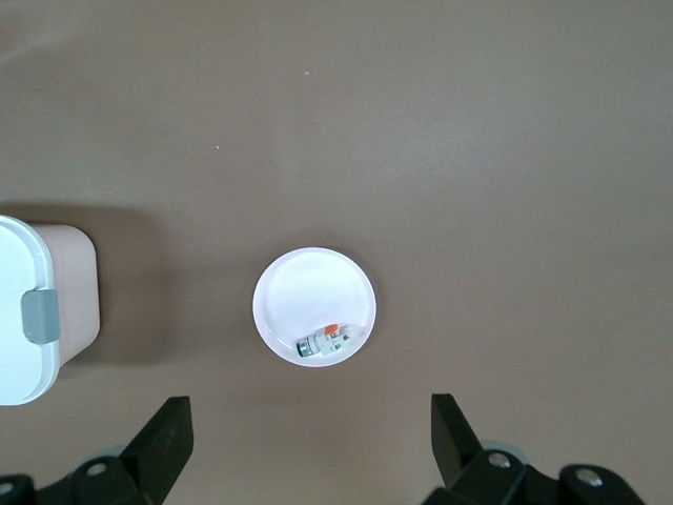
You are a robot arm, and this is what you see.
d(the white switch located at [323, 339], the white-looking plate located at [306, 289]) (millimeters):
77
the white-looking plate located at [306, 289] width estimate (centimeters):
18
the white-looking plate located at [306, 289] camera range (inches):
24
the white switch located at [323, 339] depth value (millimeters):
599
